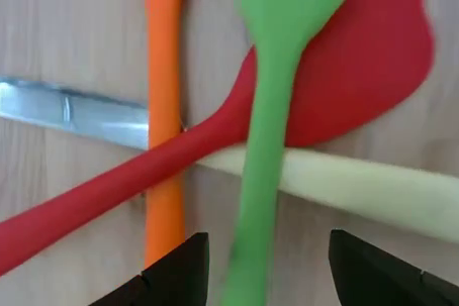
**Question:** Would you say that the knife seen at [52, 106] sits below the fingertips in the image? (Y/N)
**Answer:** N

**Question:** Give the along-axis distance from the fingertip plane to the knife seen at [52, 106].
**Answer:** roughly 34 millimetres

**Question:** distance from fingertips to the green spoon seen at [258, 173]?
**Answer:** roughly 24 millimetres

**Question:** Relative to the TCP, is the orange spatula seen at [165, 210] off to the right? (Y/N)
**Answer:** N

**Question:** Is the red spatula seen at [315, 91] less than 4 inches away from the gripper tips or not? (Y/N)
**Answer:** Y

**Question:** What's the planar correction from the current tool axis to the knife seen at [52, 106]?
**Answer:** 82 millimetres to the left and 41 millimetres up

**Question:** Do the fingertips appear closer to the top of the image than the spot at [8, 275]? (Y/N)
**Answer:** Y

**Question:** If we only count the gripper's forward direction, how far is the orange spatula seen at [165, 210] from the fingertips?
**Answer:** roughly 7 millimetres

